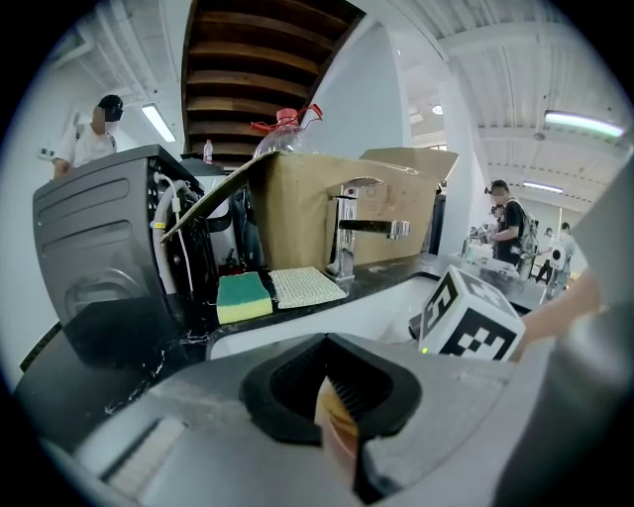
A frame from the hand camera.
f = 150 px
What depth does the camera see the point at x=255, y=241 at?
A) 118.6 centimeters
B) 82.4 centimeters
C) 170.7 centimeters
A)
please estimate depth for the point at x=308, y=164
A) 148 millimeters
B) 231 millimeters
B)
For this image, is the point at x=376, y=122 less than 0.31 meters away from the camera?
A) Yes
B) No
B)
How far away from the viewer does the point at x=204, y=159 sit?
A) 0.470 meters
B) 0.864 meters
B)
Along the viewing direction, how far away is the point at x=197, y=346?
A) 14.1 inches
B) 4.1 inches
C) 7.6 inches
B)
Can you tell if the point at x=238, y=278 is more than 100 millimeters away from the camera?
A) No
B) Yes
B)
